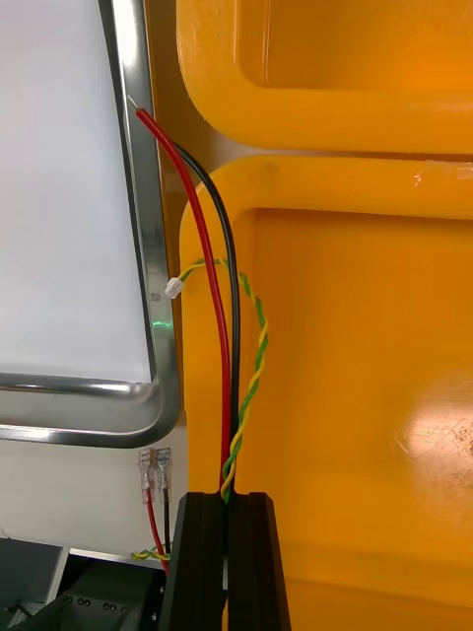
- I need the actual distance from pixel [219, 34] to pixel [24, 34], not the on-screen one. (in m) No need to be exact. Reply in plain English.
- The straight-line distance between pixel [219, 34] and pixel [24, 34] is 0.11m.
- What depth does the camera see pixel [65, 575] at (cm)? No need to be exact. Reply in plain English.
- From the lens, pixel [65, 575] is about 55cm away.
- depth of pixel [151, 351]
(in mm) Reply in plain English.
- The distance between the lens and pixel [151, 351] is 213mm.
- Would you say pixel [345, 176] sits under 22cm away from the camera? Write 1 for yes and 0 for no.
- 1
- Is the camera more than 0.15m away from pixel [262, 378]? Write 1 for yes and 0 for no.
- 1
